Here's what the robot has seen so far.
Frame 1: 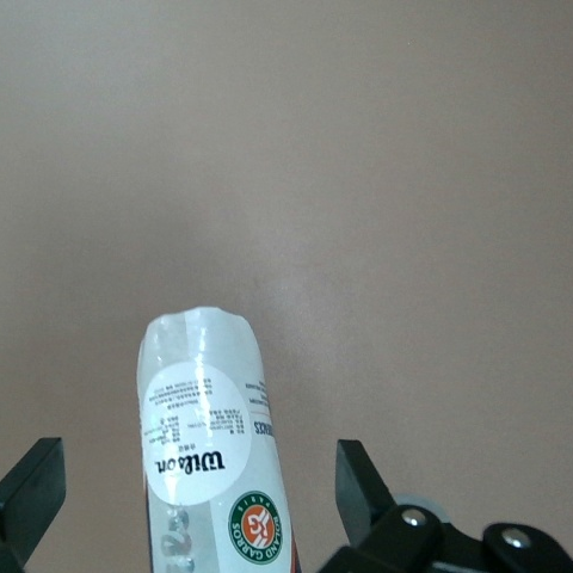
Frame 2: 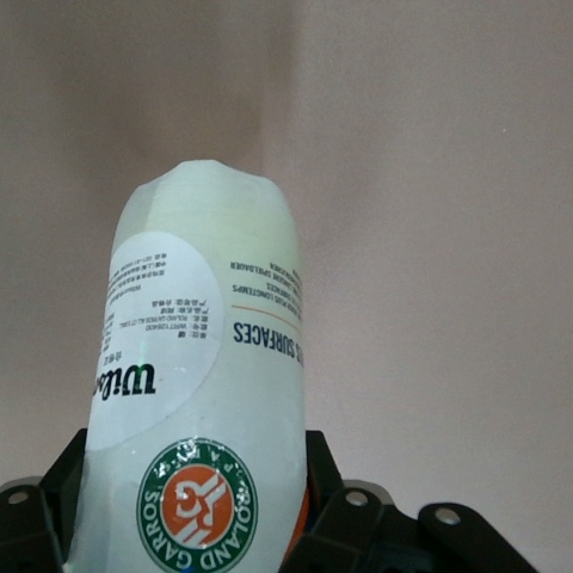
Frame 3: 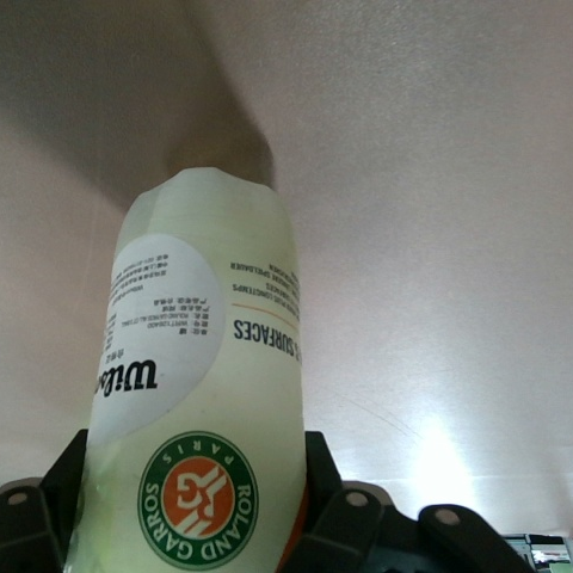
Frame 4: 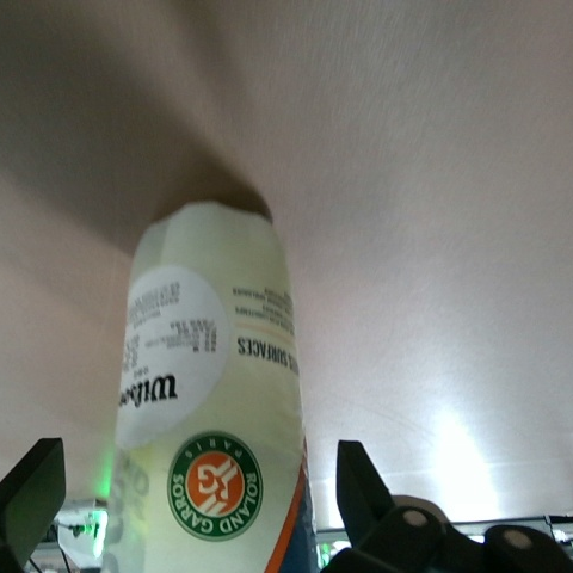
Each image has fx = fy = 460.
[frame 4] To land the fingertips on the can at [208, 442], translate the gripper 0.4 cm right, 1.6 cm up and 1.8 cm back.
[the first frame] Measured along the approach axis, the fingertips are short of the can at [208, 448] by 5.0 cm.
